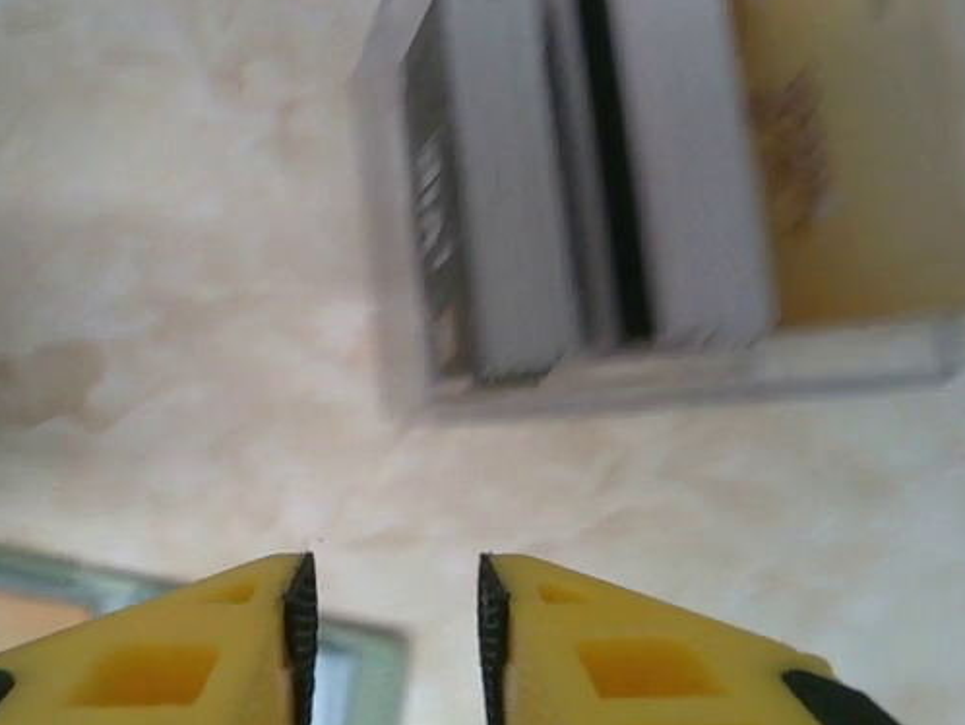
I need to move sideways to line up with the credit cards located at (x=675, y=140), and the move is 5.4 centimeters to the right.
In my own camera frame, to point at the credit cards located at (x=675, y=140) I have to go up.
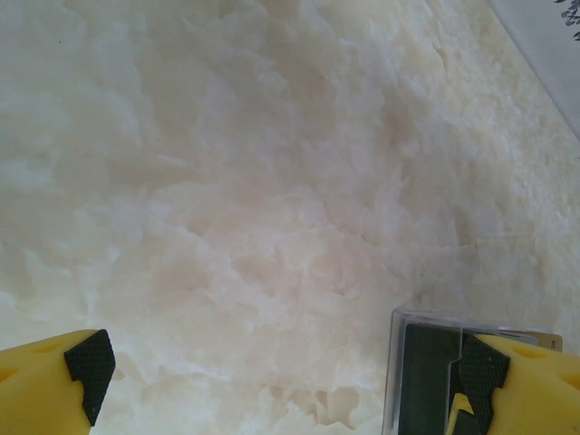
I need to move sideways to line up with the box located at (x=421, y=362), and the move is 10.4 centimeters to the right.
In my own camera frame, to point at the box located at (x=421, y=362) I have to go down.
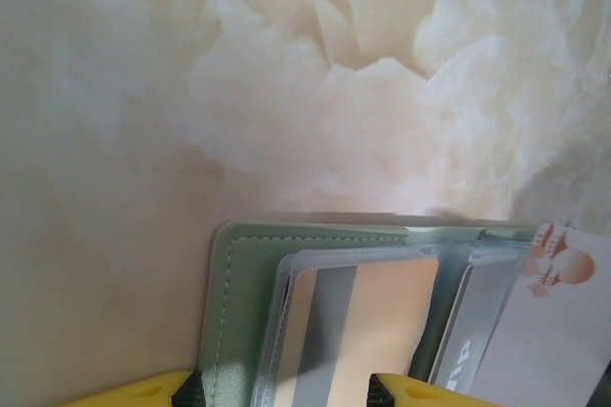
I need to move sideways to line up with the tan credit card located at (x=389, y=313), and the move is 2.9 centimeters to the right.
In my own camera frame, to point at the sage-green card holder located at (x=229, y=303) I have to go up.
